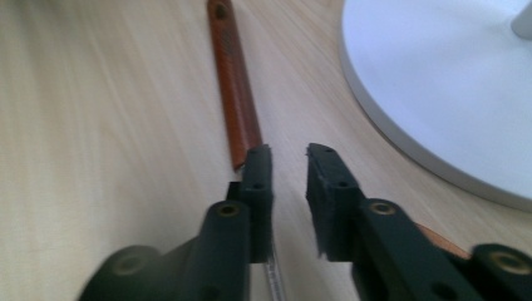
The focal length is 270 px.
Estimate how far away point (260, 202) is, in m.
0.075
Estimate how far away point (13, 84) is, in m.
0.177
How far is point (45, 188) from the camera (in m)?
0.146
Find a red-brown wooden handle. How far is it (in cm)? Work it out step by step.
Pixel: (235, 89)
Edge pixels: (219, 85), (248, 80)
Apparent size = sqrt((248 - 219)^2 + (85 - 80)^2) = 29 px
Physical size ≈ 1.6 cm
Depth = focal length * physical size / apparent size = 270 * 1.6 / 29 = 14.9 cm
